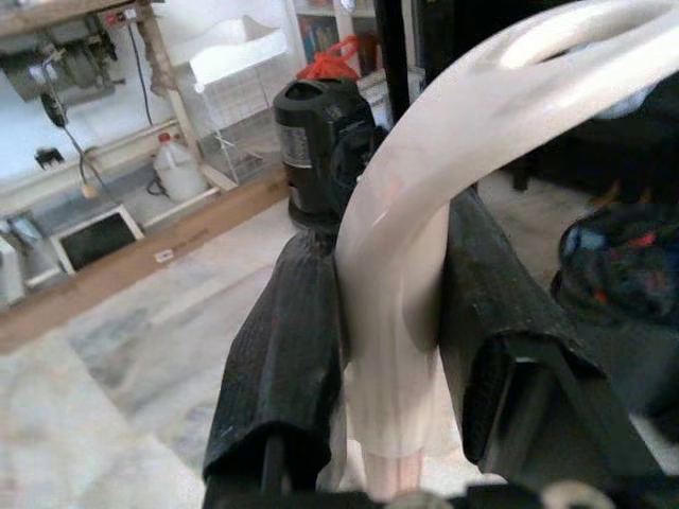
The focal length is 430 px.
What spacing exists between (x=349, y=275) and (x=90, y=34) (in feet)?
4.606

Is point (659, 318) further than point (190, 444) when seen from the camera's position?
No

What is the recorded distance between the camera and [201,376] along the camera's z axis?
0.965m

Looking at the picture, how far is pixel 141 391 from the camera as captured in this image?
96.3 cm

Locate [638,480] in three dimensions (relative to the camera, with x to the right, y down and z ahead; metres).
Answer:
(0.051, 0.040, 0.074)

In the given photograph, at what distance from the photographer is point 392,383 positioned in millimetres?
88

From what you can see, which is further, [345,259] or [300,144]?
[300,144]

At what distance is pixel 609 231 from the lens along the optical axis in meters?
0.784

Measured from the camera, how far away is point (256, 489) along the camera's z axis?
0.076 meters

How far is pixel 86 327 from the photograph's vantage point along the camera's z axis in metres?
1.160

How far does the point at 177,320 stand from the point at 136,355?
0.127 metres

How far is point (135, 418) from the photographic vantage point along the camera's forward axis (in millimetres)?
917

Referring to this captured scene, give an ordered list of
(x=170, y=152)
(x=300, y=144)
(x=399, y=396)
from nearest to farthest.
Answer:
1. (x=399, y=396)
2. (x=300, y=144)
3. (x=170, y=152)

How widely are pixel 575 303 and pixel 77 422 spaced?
1.051 m

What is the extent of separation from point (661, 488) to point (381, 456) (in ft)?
0.188

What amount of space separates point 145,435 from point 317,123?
0.795m

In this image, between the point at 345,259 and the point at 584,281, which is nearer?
the point at 345,259

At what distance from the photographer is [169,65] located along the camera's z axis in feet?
4.497

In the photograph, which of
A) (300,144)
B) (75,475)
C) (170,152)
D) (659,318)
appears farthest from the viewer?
(170,152)

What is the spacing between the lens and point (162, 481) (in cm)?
81.4

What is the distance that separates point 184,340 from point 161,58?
895mm

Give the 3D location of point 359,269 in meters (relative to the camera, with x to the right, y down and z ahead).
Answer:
(0.003, 0.003, 0.070)

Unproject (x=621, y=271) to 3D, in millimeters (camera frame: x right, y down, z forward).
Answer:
(463, 39, 709)
